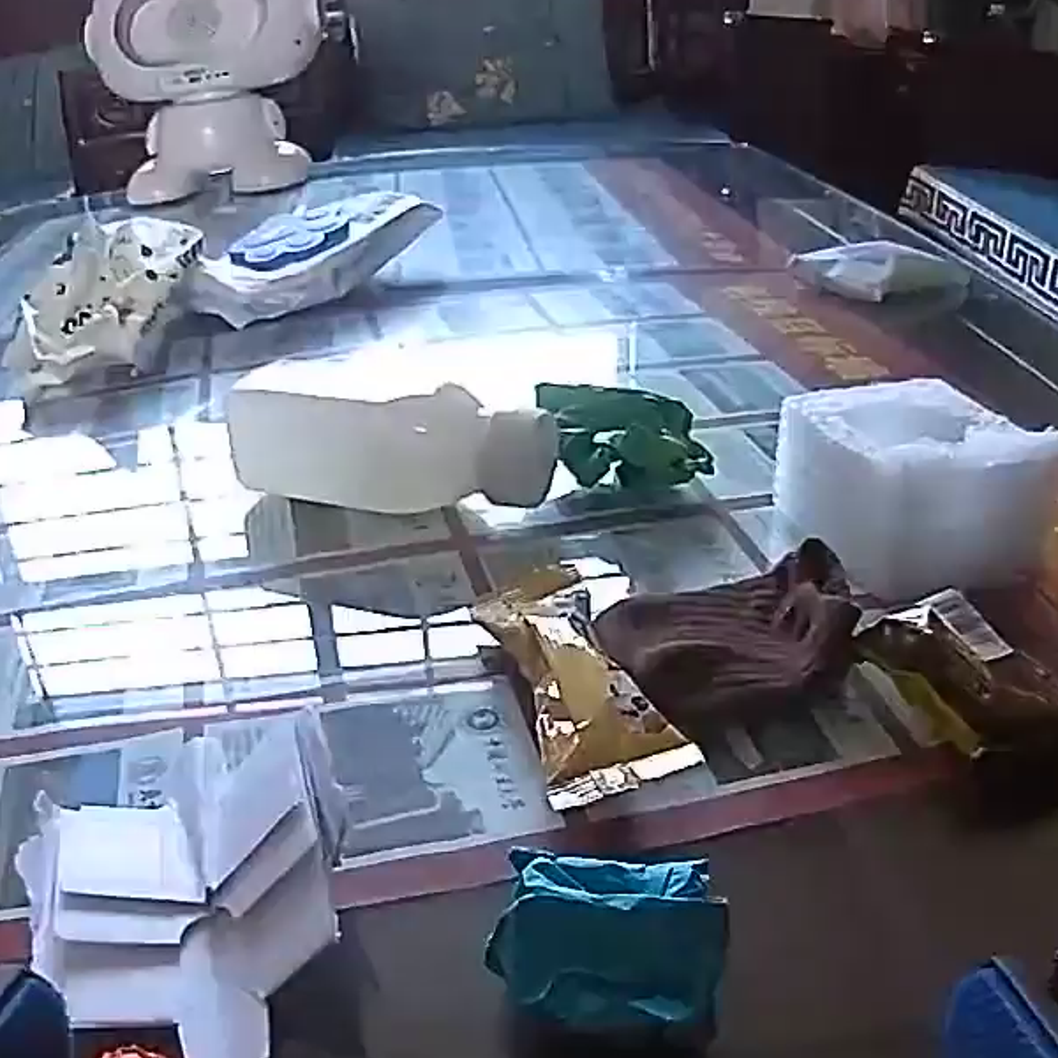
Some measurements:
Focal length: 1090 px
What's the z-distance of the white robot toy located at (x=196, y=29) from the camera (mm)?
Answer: It's roughly 975 millimetres from the lens.
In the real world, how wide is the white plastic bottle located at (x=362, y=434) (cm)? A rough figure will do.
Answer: Something like 5 centimetres.
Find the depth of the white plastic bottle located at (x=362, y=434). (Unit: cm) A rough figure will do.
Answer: 42 centimetres.
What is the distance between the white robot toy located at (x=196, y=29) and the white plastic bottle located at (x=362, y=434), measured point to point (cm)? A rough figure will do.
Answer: About 86 centimetres apart.
